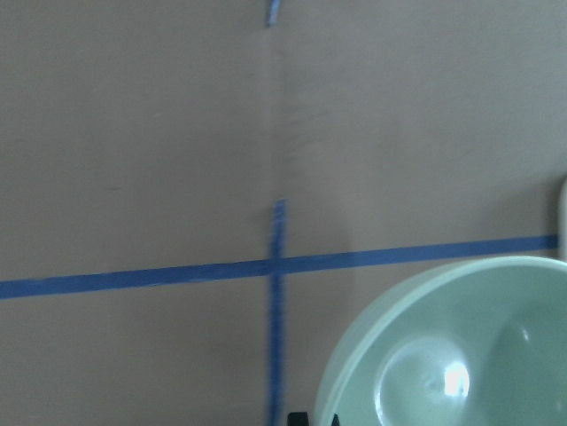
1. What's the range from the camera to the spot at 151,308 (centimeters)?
23.0 cm
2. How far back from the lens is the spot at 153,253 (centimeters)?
23.1 cm
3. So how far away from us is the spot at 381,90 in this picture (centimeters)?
25.4 cm
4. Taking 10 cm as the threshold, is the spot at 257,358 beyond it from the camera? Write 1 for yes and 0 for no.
1
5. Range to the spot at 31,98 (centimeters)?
22.1 cm
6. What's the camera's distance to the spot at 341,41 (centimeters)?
24.9 cm
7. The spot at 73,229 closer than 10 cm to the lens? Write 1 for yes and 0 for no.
0
